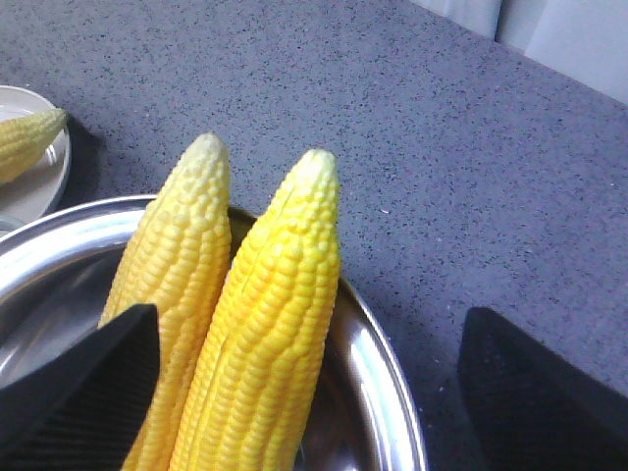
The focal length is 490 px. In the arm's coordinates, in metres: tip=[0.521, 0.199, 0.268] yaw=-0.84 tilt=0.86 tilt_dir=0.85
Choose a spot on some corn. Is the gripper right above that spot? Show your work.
Corn: pixel (258, 367)
Spot straight below the gripper: (341, 398)
Offset right in the picture ≈ -0.028 m
Offset up in the picture ≈ 0.006 m
Picture right, in the arm's axes = (cos(yaw), sin(yaw)) = (cos(-0.84), sin(-0.84)) = (0.667, -0.745)
Picture up, in the arm's axes = (-sin(yaw), cos(yaw)) = (0.745, 0.667)
Move = offset right · picture right + offset up · picture up = -0.028 · (0.667, -0.745) + 0.006 · (0.745, 0.667) = (-0.014, 0.025) m
Target = tip + move = (0.521, 0.199) + (-0.014, 0.025) = (0.507, 0.224) m
Length of the move = √((-0.014)² + 0.025²) = 0.029 m
Lined up (within 0.02 m)? 0.029 ≥ 0.02, so no
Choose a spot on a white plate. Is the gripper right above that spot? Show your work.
White plate: pixel (31, 196)
Spot straight below the gripper: (341, 398)
Offset right in the picture ≈ -0.256 m
Offset up in the picture ≈ 0.173 m
Picture right, in the arm's axes = (cos(yaw), sin(yaw)) = (cos(-0.84), sin(-0.84)) = (0.667, -0.745)
Picture up, in the arm's axes = (-sin(yaw), cos(yaw)) = (0.745, 0.667)
Move = offset right · picture right + offset up · picture up = -0.256 · (0.667, -0.745) + 0.173 · (0.745, 0.667) = (-0.042, 0.306) m
Target = tip + move = (0.521, 0.199) + (-0.042, 0.306) = (0.479, 0.505) m
Length of the move = √((-0.042)² + 0.306²) = 0.309 m
Lined up (within 0.02 m)? 0.309 ≥ 0.02, so no
